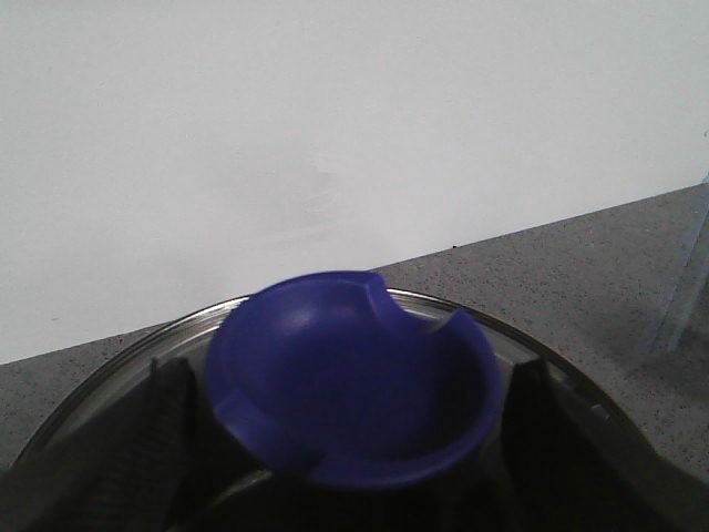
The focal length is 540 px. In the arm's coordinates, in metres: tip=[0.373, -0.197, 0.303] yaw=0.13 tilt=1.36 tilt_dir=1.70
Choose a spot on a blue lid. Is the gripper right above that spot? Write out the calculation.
Blue lid: pixel (346, 390)
Where the gripper would land: (353, 399)
Gap right in the image ~ -0.001 m
Gap up in the image ~ 0.002 m
Image right, in the arm's axes = (cos(yaw), sin(yaw)) = (cos(0.13), sin(0.13)) = (0.992, 0.130)
Image up, in the arm's axes = (-sin(yaw), cos(yaw)) = (-0.130, 0.992)
Move = gap right * image right + gap up * image up = -0.001 * (0.992, 0.130) + 0.002 * (-0.130, 0.992) = (-0.001, 0.002) m
New position = tip + move = (0.373, -0.197) + (-0.001, 0.002) = (0.372, -0.195) m
Distance to move = sqrt((-0.001)**2 + 0.002**2) = 0.002 m
Lined up (within 0.02 m)? 0.002 < 0.02, so yes
